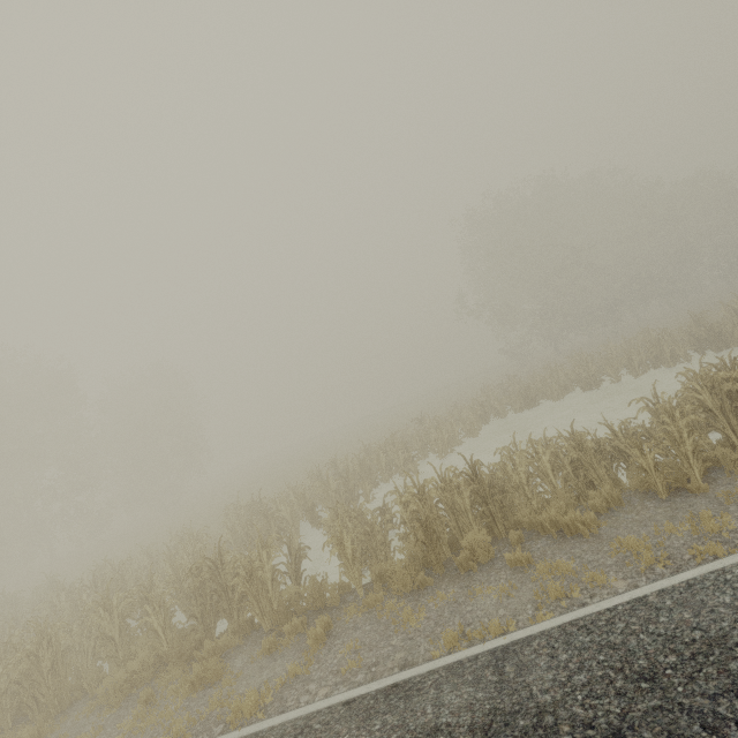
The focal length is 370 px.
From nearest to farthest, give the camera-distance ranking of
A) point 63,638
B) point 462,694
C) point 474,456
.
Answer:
point 462,694 < point 63,638 < point 474,456

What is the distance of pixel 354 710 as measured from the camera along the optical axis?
15.8 ft

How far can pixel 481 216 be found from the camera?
34469mm

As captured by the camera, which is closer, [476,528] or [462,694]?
[462,694]

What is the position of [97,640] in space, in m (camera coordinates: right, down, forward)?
(-7.09, 7.09, 9.63)

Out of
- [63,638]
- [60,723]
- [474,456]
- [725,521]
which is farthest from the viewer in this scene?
[474,456]

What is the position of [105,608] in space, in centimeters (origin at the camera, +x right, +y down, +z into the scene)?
(-633, 575, 887)

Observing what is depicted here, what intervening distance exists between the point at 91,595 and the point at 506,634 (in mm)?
13948

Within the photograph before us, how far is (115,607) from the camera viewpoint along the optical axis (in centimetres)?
890

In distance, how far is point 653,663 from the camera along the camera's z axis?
3.87 meters

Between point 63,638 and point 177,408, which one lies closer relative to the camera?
point 63,638

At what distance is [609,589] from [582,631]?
3.48ft

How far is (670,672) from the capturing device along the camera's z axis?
12.2ft

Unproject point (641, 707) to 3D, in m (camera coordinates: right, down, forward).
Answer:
(2.58, 3.20, 3.49)

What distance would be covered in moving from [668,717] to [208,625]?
355 inches

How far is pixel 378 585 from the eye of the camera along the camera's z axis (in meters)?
7.85

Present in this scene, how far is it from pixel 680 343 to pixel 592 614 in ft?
71.2

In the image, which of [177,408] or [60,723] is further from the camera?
[177,408]

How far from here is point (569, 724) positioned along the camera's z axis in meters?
3.60

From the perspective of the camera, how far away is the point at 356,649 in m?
6.25

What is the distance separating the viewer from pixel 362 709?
4.78 meters
